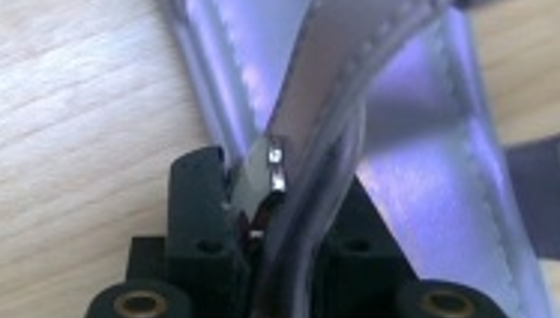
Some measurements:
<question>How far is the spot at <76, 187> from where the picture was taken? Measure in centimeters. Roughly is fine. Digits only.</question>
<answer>14</answer>
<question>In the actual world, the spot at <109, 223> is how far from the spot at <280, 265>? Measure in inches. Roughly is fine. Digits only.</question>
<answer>3</answer>
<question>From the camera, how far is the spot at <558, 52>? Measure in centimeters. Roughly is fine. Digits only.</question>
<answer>15</answer>
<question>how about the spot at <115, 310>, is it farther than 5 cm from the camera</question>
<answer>yes</answer>
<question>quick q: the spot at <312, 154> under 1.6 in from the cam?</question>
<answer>no</answer>
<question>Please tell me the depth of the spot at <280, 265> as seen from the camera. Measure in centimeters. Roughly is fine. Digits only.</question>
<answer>8</answer>
